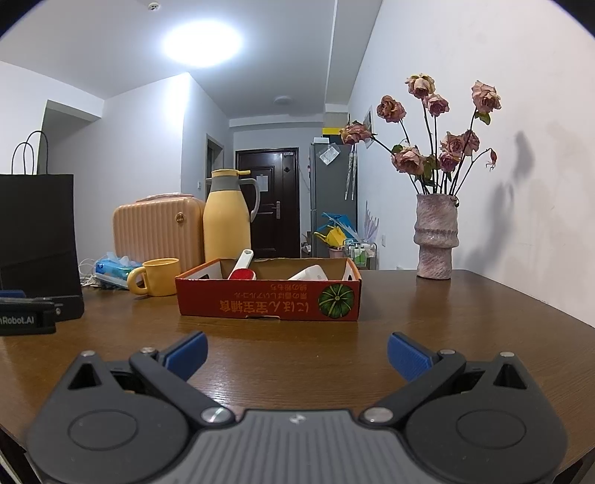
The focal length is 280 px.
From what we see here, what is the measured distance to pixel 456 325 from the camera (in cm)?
40.8

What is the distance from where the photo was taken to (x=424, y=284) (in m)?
0.68

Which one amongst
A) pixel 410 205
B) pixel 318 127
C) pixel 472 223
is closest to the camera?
pixel 472 223

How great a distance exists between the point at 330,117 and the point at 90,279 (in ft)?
12.89

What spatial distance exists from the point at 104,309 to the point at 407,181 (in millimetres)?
1606

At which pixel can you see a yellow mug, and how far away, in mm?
(158, 277), 591 mm

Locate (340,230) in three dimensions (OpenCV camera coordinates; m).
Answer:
(0.451, -0.414, 2.928)

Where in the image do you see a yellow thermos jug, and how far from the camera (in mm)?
(228, 216), 739 mm

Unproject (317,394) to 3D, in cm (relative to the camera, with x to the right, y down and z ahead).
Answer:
(2.0, 13.0, 26.5)

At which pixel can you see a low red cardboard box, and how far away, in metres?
(268, 302), 0.459 metres

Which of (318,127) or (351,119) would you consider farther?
(318,127)

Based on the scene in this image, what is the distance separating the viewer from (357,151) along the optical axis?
2992 millimetres

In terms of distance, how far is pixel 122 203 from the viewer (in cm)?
282.9

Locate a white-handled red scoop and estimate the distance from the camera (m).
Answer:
(242,270), 0.590 m

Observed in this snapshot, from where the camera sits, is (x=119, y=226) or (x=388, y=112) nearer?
(x=388, y=112)

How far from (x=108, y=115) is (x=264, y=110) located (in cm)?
258.3

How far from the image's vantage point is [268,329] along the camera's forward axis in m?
0.43

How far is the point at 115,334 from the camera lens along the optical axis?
38.4 cm

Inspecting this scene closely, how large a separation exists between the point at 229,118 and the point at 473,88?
16.027 ft

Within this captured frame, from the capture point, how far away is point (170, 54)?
2057 mm

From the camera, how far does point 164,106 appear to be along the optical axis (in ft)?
8.55

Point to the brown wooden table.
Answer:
[428, 328]
